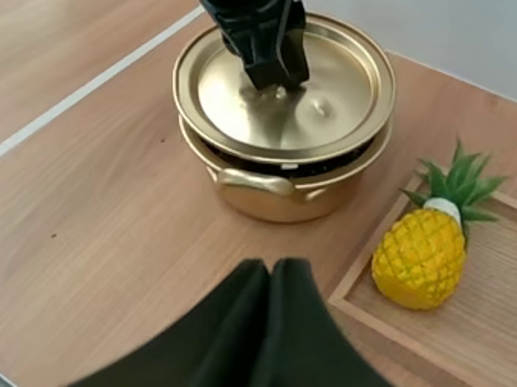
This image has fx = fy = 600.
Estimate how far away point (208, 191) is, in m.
0.489
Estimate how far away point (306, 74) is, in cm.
44.1
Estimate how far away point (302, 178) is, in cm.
40.8
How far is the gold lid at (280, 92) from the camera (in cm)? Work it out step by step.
True size ≈ 16.5 cm
Opposite edges: (178, 105), (393, 78)
Size in the image = √((393 − 178)² + (105 − 78)²) = 217 px
Distance from the camera = focal length × true size / size in the image = 600 × 16.5 / 217 = 45.6 cm
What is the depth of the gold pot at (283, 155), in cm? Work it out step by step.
True size ≈ 15.3 cm
Opposite edges: (184, 133), (392, 107)
Size in the image = √((392 − 184)² + (133 − 107)²) = 210 px
Distance from the camera = focal length × true size / size in the image = 600 × 15.3 / 210 = 43.7 cm
